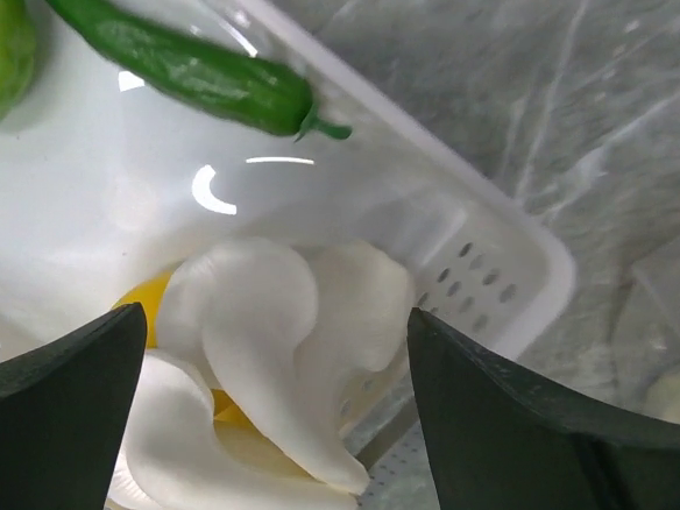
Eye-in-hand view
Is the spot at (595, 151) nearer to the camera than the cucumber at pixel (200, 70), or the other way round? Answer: the cucumber at pixel (200, 70)
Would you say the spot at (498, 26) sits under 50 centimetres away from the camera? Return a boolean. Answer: true
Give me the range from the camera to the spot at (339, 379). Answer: approximately 18.0 centimetres
